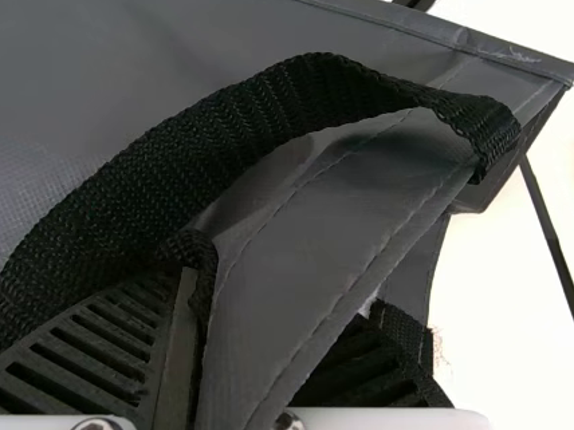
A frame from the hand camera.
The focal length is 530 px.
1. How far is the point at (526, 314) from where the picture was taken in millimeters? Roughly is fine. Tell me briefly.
Depth: 475 millimetres.
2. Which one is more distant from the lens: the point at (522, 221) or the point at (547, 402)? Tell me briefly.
Probably the point at (522, 221).
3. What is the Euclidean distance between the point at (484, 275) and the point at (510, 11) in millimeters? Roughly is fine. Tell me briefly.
They're about 235 millimetres apart.
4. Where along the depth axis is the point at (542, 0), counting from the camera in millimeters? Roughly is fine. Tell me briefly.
Roughly 477 millimetres.
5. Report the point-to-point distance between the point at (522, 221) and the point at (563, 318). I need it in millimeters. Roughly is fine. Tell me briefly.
Roughly 96 millimetres in a straight line.
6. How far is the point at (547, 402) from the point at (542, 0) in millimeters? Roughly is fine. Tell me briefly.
Looks like 348 millimetres.
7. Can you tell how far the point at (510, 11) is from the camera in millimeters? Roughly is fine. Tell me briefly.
The depth is 481 millimetres.
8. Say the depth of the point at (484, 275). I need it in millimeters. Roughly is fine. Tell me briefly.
Estimated at 469 millimetres.
